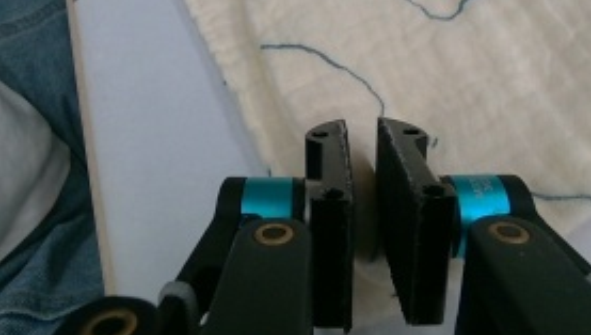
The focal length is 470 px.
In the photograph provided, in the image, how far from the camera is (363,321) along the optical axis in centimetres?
10.4

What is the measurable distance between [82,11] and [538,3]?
160 mm

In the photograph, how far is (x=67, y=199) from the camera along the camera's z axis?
0.269 meters

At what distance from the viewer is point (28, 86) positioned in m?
0.290

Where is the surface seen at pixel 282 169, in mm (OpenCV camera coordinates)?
(-3, 0, 118)

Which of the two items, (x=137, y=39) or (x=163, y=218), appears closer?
(x=163, y=218)

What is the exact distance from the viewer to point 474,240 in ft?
0.220

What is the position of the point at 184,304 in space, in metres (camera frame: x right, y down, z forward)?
(-0.015, 0.018, 0.063)

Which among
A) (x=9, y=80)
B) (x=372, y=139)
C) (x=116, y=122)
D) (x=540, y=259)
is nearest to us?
(x=540, y=259)

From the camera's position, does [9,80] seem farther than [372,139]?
Yes

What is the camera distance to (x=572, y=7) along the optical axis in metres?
0.133

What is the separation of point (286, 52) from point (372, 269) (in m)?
0.079

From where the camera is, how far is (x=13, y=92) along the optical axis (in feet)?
0.910

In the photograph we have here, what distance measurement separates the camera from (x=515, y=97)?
0.406ft

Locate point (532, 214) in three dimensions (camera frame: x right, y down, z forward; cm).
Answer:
(4.0, 0.8, 7.7)

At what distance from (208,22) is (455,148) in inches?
3.66

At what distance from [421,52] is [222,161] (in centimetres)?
6.7

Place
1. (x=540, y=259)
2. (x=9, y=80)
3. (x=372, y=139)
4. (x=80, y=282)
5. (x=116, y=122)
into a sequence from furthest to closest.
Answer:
(x=9, y=80) > (x=80, y=282) > (x=116, y=122) > (x=372, y=139) > (x=540, y=259)

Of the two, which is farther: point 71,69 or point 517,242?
point 71,69

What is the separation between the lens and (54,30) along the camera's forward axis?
291 mm

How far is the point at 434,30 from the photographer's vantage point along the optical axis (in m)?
0.139

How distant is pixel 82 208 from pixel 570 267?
26.3cm

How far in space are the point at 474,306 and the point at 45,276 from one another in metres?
0.212
